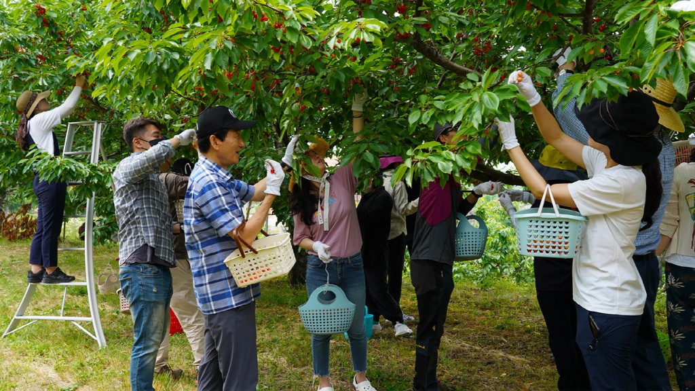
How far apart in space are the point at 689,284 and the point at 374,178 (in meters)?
2.07

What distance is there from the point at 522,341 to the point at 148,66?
4363 millimetres

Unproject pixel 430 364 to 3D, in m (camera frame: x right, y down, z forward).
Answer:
(0.57, 1.17, 3.83)

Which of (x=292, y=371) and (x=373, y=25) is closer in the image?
(x=373, y=25)

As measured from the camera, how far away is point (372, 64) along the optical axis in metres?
3.62

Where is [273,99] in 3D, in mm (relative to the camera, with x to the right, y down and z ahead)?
(-465, -606, 3502)

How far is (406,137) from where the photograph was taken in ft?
11.3

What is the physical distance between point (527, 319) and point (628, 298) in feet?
14.2

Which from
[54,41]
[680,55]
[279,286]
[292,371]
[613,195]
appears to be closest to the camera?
[680,55]

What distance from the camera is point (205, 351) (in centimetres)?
290

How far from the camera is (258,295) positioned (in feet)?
9.70

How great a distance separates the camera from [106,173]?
16.3ft

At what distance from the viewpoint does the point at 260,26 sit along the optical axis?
9.18ft

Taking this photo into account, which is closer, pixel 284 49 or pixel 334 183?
pixel 284 49

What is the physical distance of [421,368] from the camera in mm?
3842

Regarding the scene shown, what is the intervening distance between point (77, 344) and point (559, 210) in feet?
14.7

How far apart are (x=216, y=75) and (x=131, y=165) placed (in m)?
0.70

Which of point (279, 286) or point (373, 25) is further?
point (279, 286)

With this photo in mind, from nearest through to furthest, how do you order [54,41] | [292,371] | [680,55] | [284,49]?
1. [680,55]
2. [284,49]
3. [292,371]
4. [54,41]

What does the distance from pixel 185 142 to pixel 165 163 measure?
609 mm

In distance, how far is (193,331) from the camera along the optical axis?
416 centimetres

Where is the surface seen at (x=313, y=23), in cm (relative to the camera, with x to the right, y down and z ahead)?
(-19, -97, 313)

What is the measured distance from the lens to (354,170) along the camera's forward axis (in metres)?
3.26
